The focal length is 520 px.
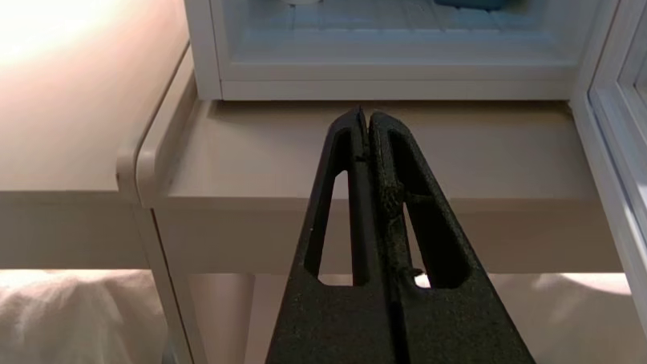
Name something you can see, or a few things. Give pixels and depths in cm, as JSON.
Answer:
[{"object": "counter", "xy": [258, 155], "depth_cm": 44.3}]

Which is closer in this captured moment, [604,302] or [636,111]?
[636,111]

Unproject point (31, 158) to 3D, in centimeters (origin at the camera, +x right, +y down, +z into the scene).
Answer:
(-24.5, -2.0, 43.6)

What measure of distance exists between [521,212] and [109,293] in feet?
1.731

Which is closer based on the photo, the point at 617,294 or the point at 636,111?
the point at 636,111

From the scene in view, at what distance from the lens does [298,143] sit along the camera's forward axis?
0.454 m

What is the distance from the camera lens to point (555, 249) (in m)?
0.450

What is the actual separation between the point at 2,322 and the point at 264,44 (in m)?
0.534

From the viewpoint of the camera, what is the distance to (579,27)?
1.475ft

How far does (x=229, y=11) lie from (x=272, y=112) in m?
0.099

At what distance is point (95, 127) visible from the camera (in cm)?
47.1

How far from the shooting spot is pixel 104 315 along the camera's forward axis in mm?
688

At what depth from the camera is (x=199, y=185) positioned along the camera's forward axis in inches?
16.35

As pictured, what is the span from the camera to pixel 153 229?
447 mm

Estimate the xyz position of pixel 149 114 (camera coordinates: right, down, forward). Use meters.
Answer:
(-0.148, -0.058, 0.443)

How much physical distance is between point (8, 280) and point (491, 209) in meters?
0.647

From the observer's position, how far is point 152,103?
1.494ft
